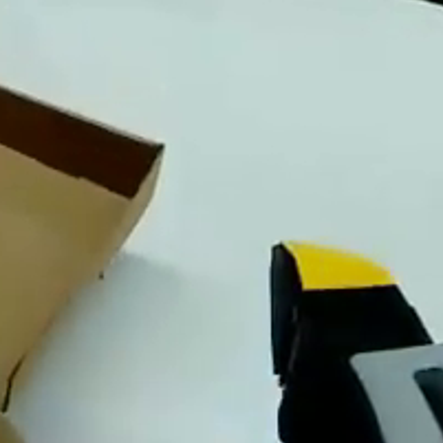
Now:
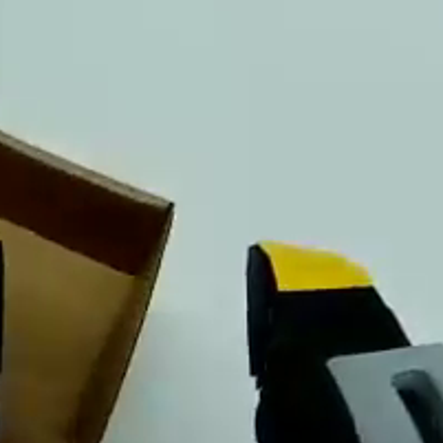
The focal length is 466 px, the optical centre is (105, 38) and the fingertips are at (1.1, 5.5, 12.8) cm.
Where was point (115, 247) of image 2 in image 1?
[119, 178]
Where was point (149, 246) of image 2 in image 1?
[141, 177]
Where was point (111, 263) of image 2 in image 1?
[113, 188]
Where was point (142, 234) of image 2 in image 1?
[138, 167]
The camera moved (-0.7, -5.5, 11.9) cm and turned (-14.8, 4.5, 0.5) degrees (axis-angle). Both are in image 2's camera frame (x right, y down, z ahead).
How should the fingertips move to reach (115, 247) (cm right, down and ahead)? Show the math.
Match in image 1: (119, 178)
Lens distortion: significant, but it mostly cancels in the depth
Without the rotation = (119, 178) rotated by (14.8, -4.5, -0.5) degrees = (83, 54)
Disparity in y = 54 - 247 = -193 px
Pixels from centre = 54 - 38 = 16 px
Depth = (focal length * move down - pixels from centre * move ahead) / disparity = (466 * (-5.5) - 16 * 11.9) / (-193) = (-2563 - 190.4) / (-193) = -2753.4 / (-193) = 14.3 cm
Right of the camera ~ 0.3 cm
Down from the camera ~ 6.9 cm
Offset = (right, down, depth) - fingertips = (0.3, 6.9, 14.3) - (1.1, 5.5, 12.8) = (-0.8, 1.4, 1.5) cm
Between the fingers? maybe
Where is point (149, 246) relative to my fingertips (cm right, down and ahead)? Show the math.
Match in image 1: (141, 177)
Lens distortion: significant, but it mostly cancels in the depth
Without the rotation = (141, 177) rotated by (14.8, -4.5, -0.5) degrees = (104, 52)
Disparity in y = 52 - 246 = -194 px
Pixels from centre = 52 - 38 = 14 px
Depth = (focal length * move down - pixels from centre * move ahead) / disparity = (466 * (-5.5) - 14 * 11.9) / (-194) = (-2563 - 166.6) / (-194) = -2729.6 / (-194) = 14.1 cm
Right of the camera ~ 1.4 cm
Down from the camera ~ 6.8 cm
Offset = (right, down, depth) - fingertips = (1.4, 6.8, 14.1) - (1.1, 5.5, 12.8) = (0.3, 1.3, 1.3) cm
Between the fingers? maybe
